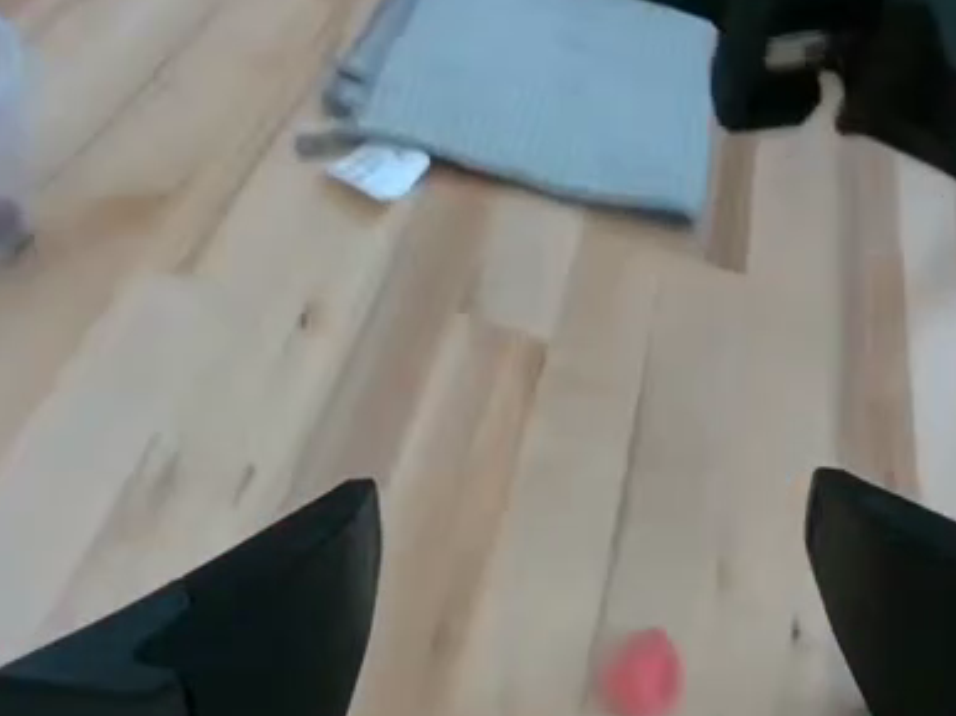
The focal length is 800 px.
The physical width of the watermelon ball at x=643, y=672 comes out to 3.3 cm.
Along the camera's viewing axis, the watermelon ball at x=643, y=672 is 26.8 cm out.
